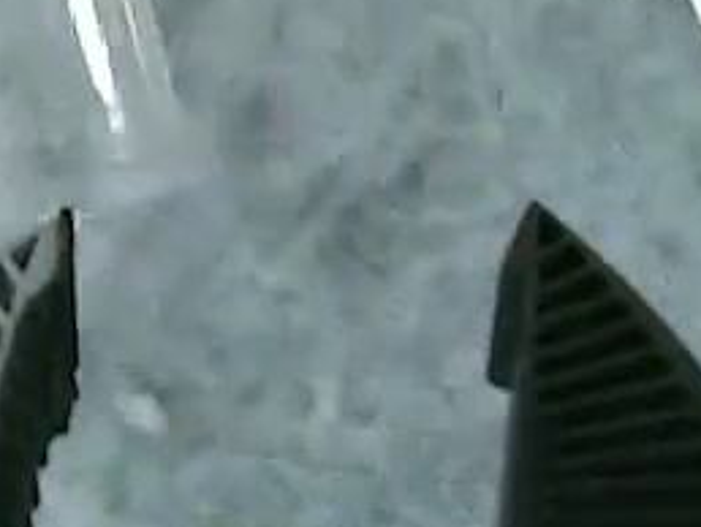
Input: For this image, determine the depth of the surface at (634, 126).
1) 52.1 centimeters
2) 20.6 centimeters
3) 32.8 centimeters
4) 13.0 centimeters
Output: 2)
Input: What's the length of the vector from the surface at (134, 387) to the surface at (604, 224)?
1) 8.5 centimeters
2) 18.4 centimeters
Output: 1)
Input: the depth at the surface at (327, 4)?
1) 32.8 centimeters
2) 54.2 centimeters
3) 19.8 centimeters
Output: 3)
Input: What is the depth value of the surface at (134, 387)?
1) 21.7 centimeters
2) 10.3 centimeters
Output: 1)
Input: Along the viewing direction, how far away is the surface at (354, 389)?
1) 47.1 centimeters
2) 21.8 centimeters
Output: 2)
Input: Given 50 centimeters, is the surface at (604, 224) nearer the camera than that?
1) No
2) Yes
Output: 2)
